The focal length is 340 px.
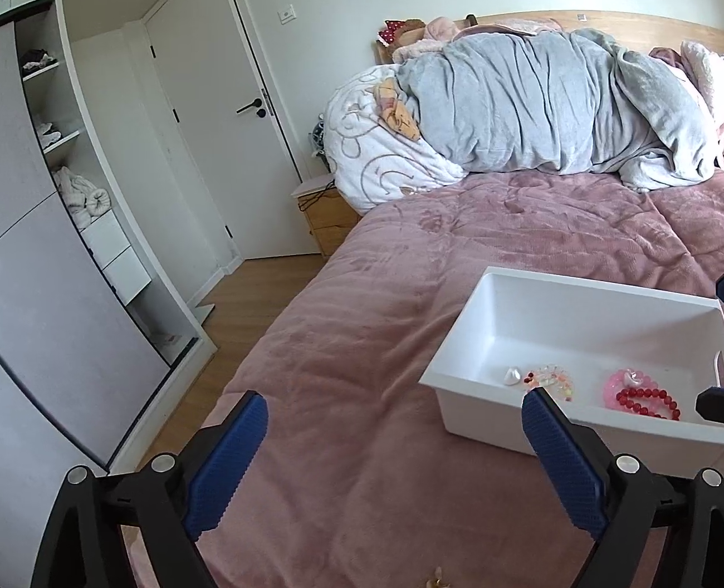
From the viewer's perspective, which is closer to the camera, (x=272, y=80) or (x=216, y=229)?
(x=272, y=80)

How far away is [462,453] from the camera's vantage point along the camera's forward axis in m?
0.30

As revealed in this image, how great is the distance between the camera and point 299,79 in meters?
1.48

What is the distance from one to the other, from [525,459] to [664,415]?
0.547 ft

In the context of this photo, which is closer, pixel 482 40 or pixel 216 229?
pixel 482 40

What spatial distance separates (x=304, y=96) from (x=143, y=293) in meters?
1.28

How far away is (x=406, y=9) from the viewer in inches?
42.48

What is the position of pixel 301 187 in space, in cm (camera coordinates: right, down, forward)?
(-28.8, -49.0, 152.0)

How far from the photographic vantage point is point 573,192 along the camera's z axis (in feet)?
2.24

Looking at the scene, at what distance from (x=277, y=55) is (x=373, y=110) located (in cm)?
109.2

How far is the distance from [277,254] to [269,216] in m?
0.30

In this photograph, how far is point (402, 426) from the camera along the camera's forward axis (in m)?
0.34

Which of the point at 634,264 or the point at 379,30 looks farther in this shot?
the point at 379,30

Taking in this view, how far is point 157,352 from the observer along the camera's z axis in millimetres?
1367

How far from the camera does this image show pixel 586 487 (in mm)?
57

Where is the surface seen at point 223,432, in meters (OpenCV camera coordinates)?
(-0.039, 0.038, 0.083)

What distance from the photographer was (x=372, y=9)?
112.5 centimetres

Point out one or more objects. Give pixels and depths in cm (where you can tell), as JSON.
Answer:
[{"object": "door", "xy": [220, 100], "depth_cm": 165.9}, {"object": "wardrobe", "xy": [25, 249]}, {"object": "white tray", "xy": [600, 299], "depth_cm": 30.0}, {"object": "pink bead bracelet", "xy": [619, 381]}, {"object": "pastel bead bracelet", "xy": [552, 377]}, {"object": "red bead bracelet", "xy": [646, 400]}]
